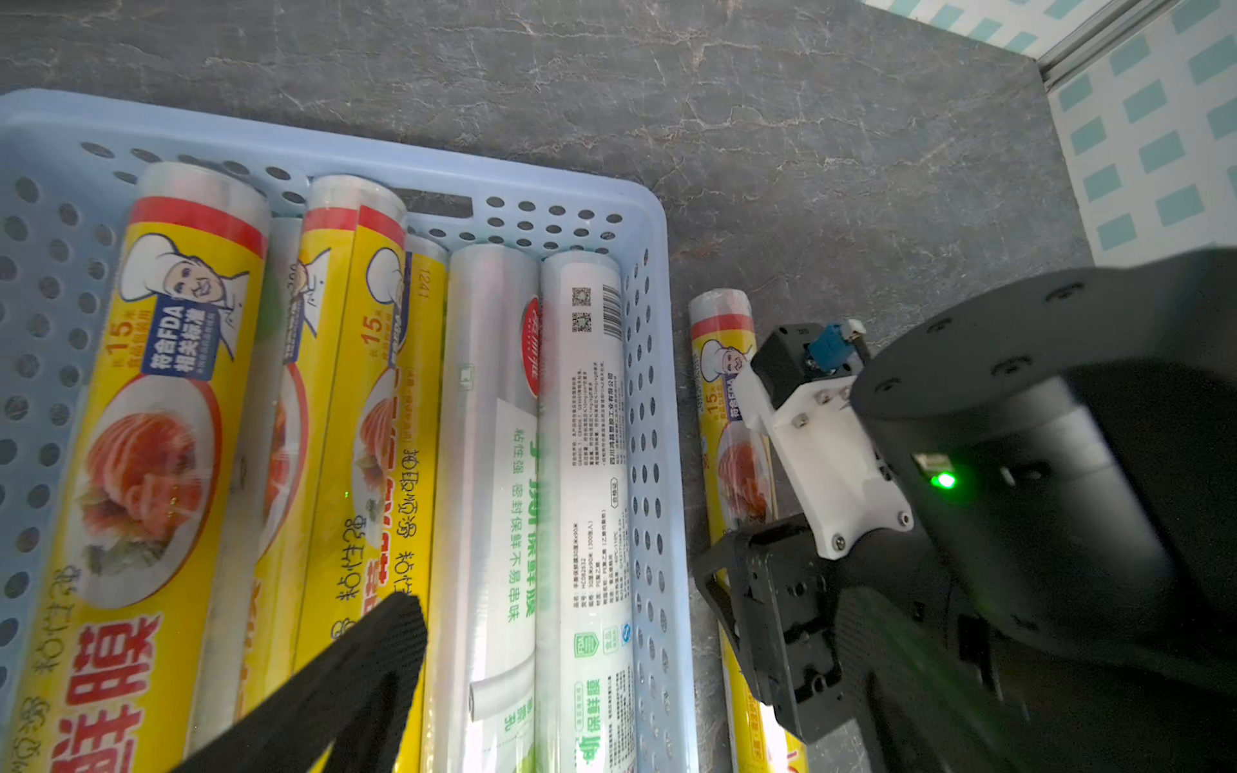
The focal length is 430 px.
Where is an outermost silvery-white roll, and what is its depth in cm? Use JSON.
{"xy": [586, 688], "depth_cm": 19.2}
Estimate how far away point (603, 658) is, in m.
0.196
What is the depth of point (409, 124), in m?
0.277
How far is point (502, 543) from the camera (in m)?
0.198
